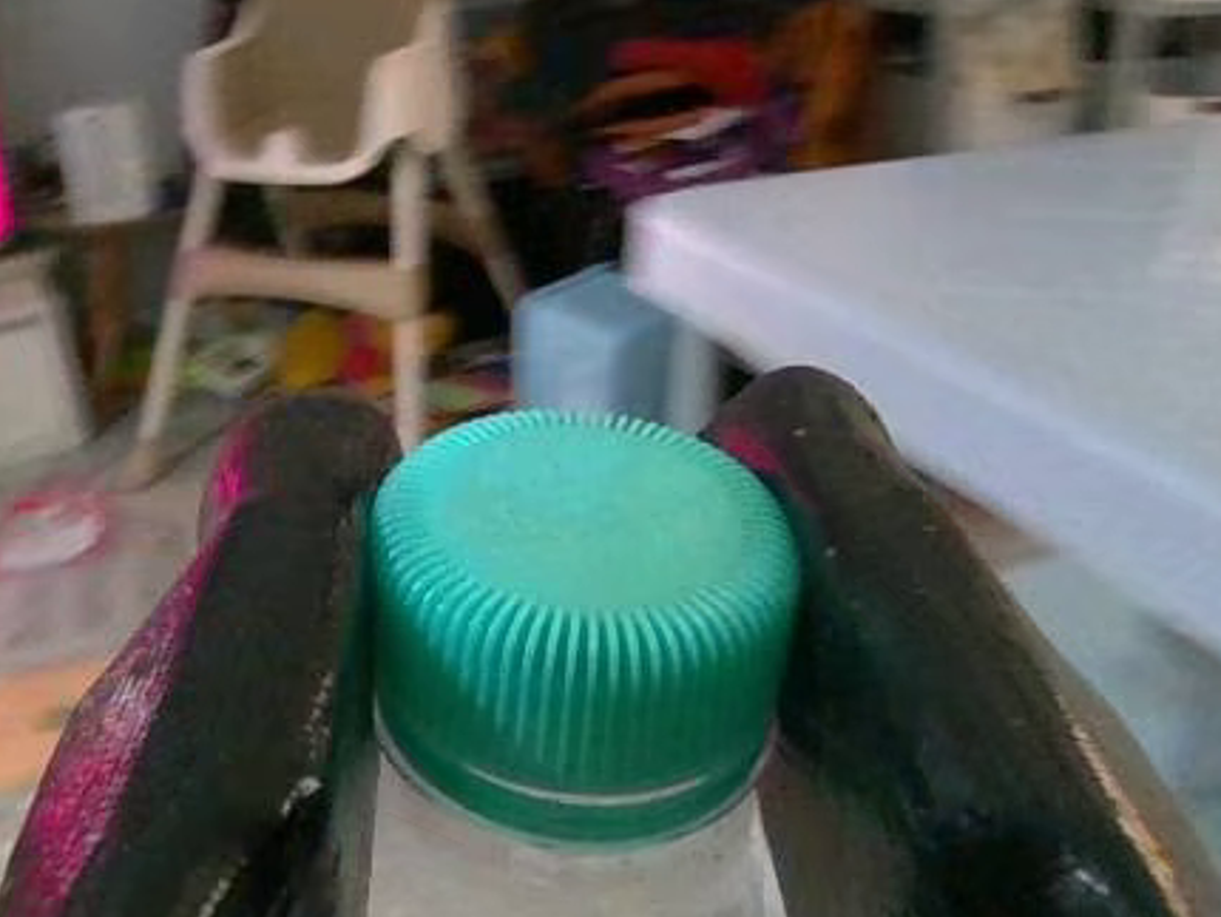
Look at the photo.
[request] Planning a pinch grasp on the ribbed teal screw cap: how wide is it?
1) 0.7 cm 2) 2.6 cm 3) 1.3 cm 4) 0.3 cm
[reply] 2)
[request] Give the depth of the ribbed teal screw cap relative to the camera.
1) 0.9 cm 2) 7.4 cm 3) 3.6 cm 4) 1.8 cm
[reply] 2)
